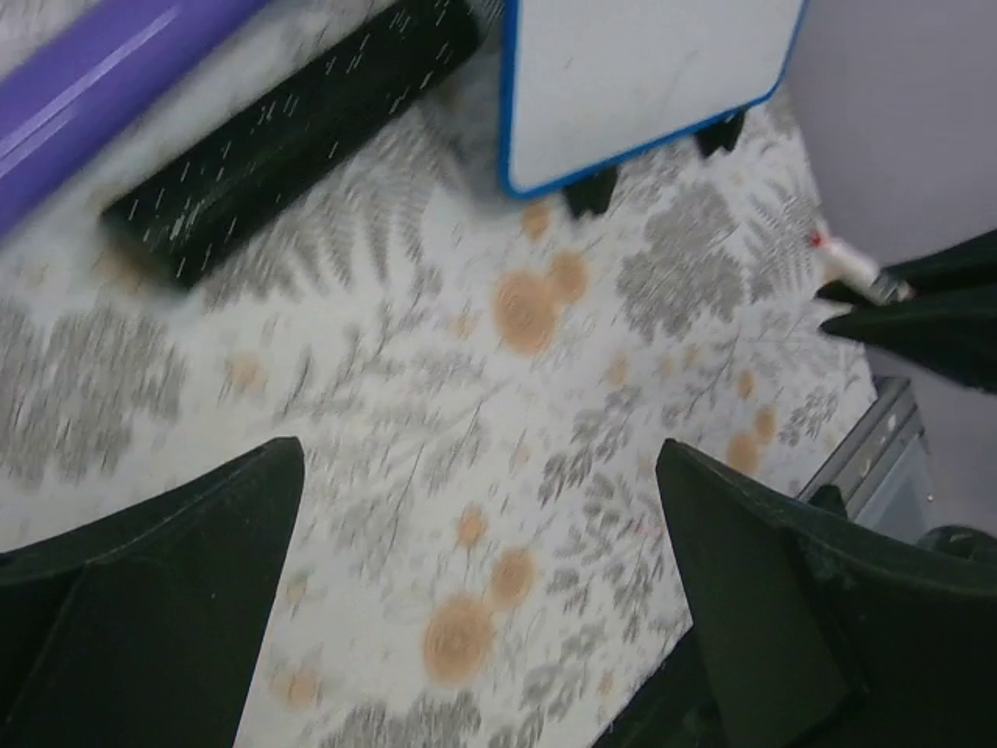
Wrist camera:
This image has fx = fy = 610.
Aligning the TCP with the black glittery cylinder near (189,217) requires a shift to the left.
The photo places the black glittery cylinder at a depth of 20.7 cm.
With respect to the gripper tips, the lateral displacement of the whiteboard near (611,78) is 6.5 cm right.
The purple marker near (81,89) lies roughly 17.8 cm from the fingertips.
